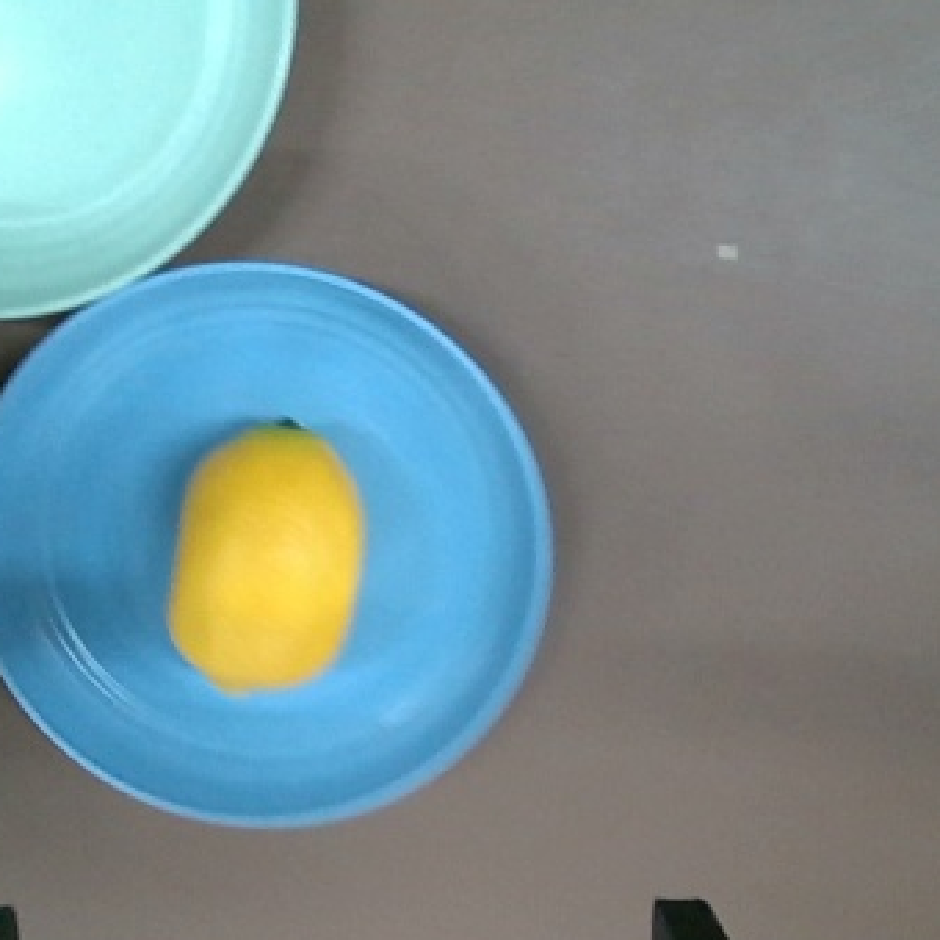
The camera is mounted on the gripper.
Should a person facing the camera turn right to look at the lemon?
Yes.
Suppose the lemon gets flicked horizontally so it crosses the whole picture before leaving. Does it go right or left?
Right.
